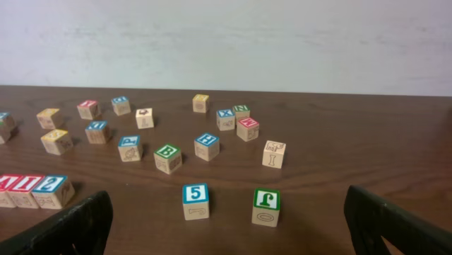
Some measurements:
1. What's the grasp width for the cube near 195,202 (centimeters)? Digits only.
2.9
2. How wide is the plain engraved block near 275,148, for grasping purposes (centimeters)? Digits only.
3.0
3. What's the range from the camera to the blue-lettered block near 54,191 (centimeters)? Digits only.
27.5
